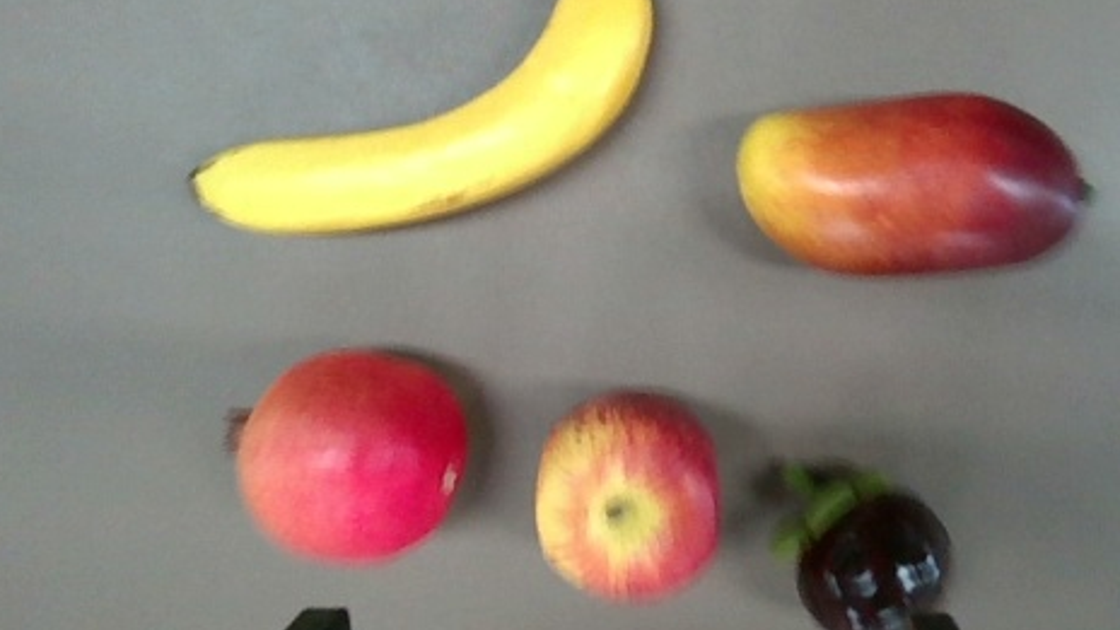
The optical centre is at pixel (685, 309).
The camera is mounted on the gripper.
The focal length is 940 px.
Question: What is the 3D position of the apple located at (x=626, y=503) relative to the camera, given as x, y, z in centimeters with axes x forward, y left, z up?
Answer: (32.0, 2.0, -6.6)

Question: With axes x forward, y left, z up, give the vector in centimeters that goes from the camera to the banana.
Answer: (33.4, 11.5, 4.6)

